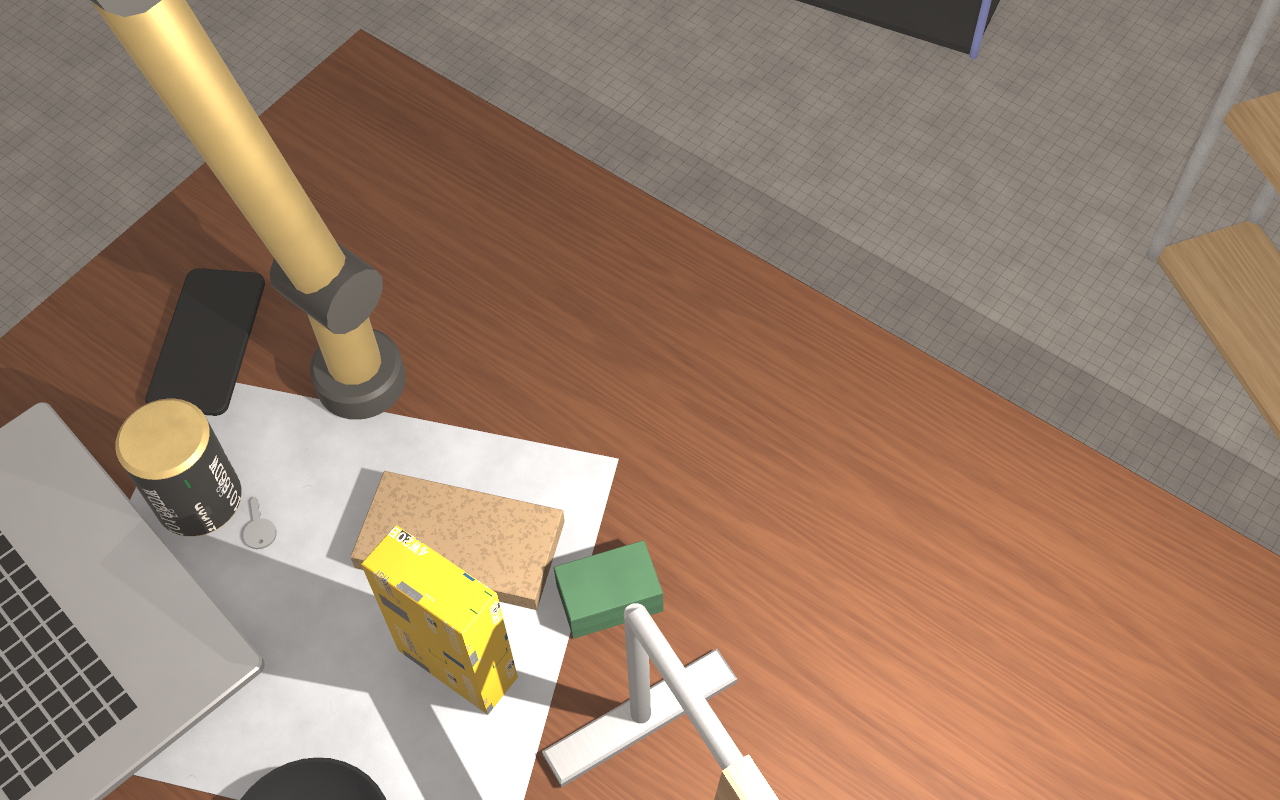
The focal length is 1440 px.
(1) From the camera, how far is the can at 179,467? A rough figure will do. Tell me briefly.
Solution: 113 cm or so.
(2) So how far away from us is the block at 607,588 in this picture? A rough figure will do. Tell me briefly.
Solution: Its depth is about 115 cm.
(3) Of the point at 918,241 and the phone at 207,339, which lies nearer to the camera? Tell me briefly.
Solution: The phone at 207,339, by the look of it.
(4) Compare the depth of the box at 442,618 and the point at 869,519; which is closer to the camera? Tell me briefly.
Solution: Pretty sure it's the box at 442,618.
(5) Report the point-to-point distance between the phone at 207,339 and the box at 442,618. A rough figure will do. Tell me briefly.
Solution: About 46 cm, straight-line.
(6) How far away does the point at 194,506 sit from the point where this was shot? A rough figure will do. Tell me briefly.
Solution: Maybe 118 cm.
